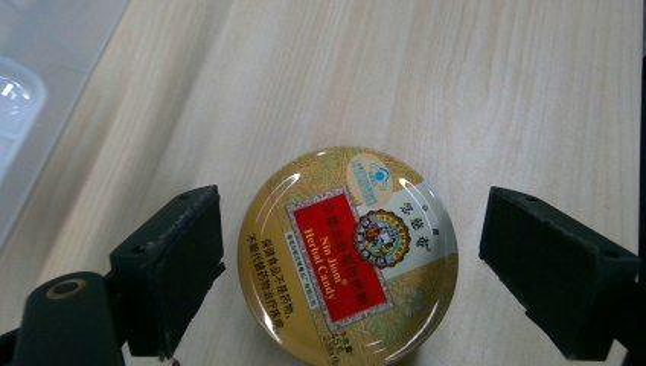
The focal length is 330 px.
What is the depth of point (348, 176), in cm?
11.0
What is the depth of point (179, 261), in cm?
7.1
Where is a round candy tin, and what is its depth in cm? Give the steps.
Location: (348, 247)
Opposite edges: (238, 255), (456, 255)
Span in the image = 456 - 238 = 218 px
Real span ~ 6.9 cm
Depth = focal length * real span / span in the image = 330 * 6.9 / 218 = 10.4 cm
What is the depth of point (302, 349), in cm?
9.8
